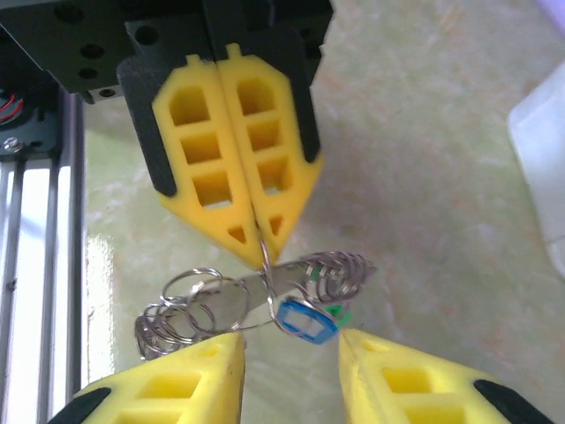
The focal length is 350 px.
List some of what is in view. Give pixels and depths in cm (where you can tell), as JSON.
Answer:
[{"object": "white case", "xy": [543, 159], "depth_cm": 38.3}, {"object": "green key", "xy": [347, 316]}]

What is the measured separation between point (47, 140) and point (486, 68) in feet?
1.844

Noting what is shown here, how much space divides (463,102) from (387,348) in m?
0.465

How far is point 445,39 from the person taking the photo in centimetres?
50.4

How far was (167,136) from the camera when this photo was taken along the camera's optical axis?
0.313 feet

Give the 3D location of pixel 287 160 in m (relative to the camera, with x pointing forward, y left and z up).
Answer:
(0.106, -0.001, 0.016)

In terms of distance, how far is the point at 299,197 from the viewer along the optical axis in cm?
10.8

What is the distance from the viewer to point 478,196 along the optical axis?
0.389 m

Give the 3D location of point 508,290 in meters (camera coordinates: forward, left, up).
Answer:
(0.344, -0.225, -0.078)

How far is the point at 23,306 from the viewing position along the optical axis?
0.902 feet

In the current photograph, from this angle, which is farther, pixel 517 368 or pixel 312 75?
pixel 517 368

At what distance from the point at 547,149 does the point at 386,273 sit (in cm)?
23.9

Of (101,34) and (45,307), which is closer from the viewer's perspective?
(101,34)

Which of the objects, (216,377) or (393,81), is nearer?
(216,377)

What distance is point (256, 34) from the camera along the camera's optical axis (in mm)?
96

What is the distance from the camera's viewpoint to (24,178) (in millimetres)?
319

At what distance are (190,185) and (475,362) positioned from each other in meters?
0.320

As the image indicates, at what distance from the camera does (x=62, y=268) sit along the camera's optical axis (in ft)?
0.956
